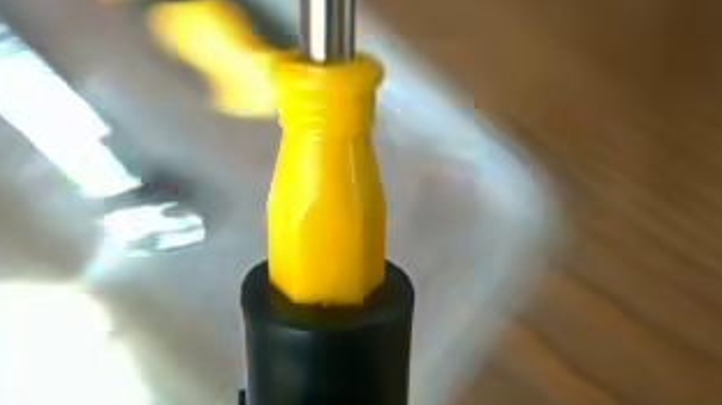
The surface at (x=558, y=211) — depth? Close to 28.6 cm.
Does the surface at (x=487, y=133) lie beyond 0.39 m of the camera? no
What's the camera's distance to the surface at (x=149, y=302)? I'd say 29.2 cm.
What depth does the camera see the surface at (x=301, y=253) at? About 7.7 cm from the camera.
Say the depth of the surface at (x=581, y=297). About 29.0 cm from the camera.
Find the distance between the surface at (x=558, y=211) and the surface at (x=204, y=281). Close to 13.8 cm.
